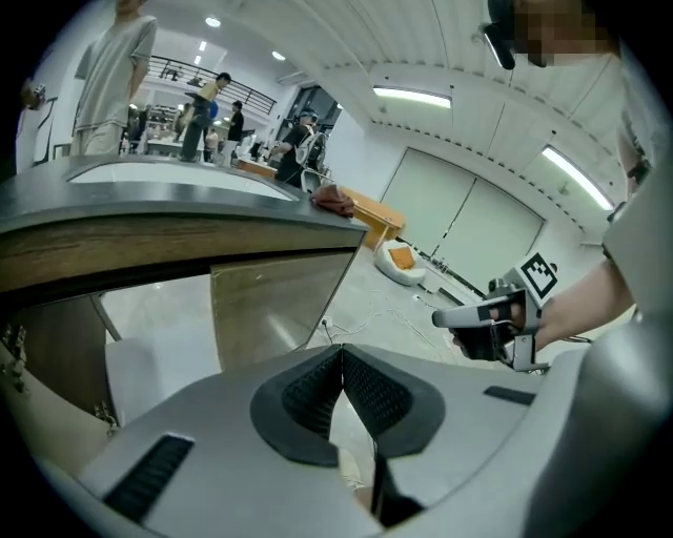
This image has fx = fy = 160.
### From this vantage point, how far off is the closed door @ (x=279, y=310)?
357 millimetres

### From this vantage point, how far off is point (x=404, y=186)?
3314 millimetres

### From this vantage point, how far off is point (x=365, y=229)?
444 millimetres

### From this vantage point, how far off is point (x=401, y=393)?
55 millimetres

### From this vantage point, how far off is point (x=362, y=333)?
1168 millimetres

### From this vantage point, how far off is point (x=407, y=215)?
3391 millimetres

